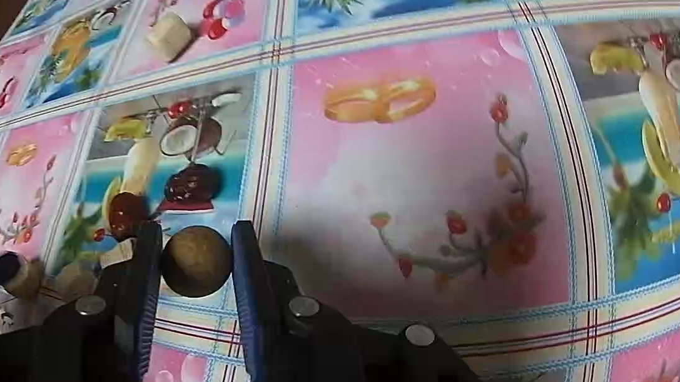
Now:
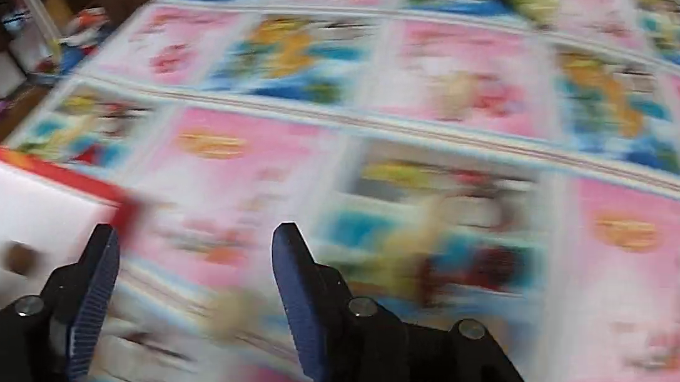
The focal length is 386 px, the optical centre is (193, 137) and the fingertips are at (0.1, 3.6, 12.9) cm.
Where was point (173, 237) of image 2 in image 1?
[1, 234]
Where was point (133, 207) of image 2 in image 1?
out of view
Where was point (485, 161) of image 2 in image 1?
[197, 87]
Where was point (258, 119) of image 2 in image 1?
[47, 122]
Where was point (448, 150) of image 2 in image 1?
[166, 91]
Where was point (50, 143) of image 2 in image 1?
out of view
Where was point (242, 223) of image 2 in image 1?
[33, 208]
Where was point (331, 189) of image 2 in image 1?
[81, 160]
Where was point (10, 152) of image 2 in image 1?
out of view
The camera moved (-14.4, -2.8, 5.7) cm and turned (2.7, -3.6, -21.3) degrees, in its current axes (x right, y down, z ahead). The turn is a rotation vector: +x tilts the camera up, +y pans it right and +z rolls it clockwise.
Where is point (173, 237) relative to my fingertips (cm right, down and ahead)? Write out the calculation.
Same point in image 1: (1, 234)
Lens distortion: too large to triangulate
Depth by eye: about 22.7 cm
Right of the camera = (x - centre x) * depth / focal length = (173 - 193) * 22.7 / 386 = -1.2 cm
Down from the camera = (y - centre y) * depth / focal length = (237 - 137) * 22.7 / 386 = 5.9 cm
Offset = (right, down, depth) - fingertips = (-1.2, 5.9, 22.7) - (0.1, 3.6, 12.9) = (-1.3, 2.3, 9.8) cm
Would the fingertips close on that exact spot? no
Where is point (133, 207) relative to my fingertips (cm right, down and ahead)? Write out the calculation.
Same point in image 1: out of view, so can't triangulate
Depth by eye: about 23.8 cm
Right of the camera = (x - centre x) * depth / focal length = (133 - 193) * 23.8 / 386 = -3.7 cm
Down from the camera = (y - centre y) * depth / focal length = (207 - 137) * 23.8 / 386 = 4.3 cm
Offset = (right, down, depth) - fingertips = (-3.7, 4.3, 23.8) - (0.1, 3.6, 12.9) = (-3.8, 0.7, 10.9) cm
Would the fingertips close on that exact spot? no
